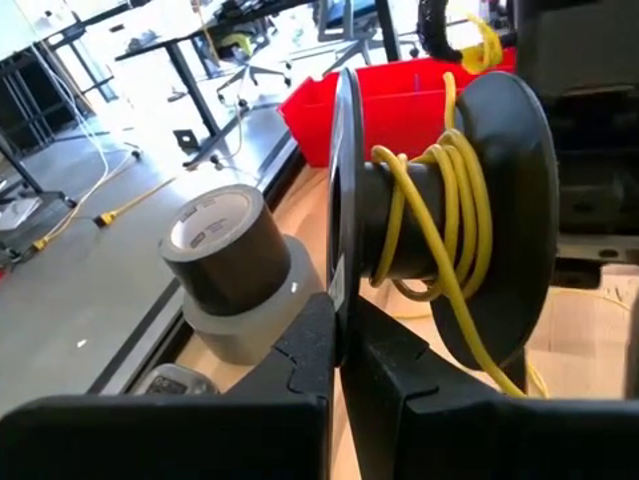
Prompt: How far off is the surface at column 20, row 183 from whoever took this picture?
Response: Roughly 3.31 m

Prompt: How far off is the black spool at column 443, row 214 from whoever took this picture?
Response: Roughly 0.11 m

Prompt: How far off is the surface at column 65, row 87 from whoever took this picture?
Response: Roughly 3.71 m

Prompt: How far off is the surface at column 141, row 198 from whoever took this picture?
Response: Roughly 2.77 m

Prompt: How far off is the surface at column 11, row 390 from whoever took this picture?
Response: Roughly 1.72 m

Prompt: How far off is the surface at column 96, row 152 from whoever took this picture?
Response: Roughly 3.74 m

